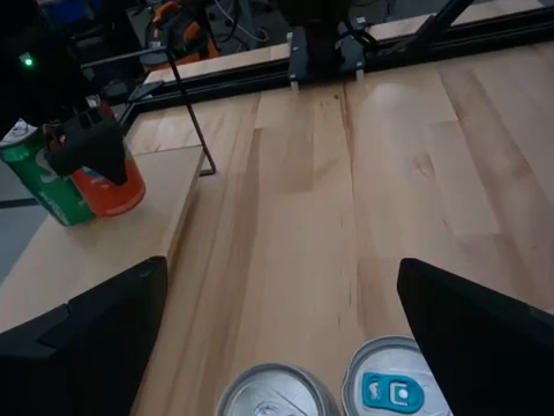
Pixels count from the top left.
Q: depth from camera for the green can located at (44, 186)
In metres, please. Reply in plain English.
A: In camera coordinates, the green can located at (44, 186) has a depth of 0.380 m.
Q: What is the distance between the camera and the point at (544, 384) (metres)? Reply in plain English.
A: The estimated depth of the point at (544, 384) from the camera is 0.063 m.
Q: Let me know whether the point at (433, 28) is farther from the camera than 1.1 m. (yes/no)
A: no
Q: Camera-to-point at (80, 27) range (metres)? Reply in plain English.
A: The depth at the point at (80, 27) is 2.574 m.
Q: i need the depth for the point at (543, 50)
In metres, please. Reply in plain English.
A: The point at (543, 50) appears at a camera distance of 0.568 m.
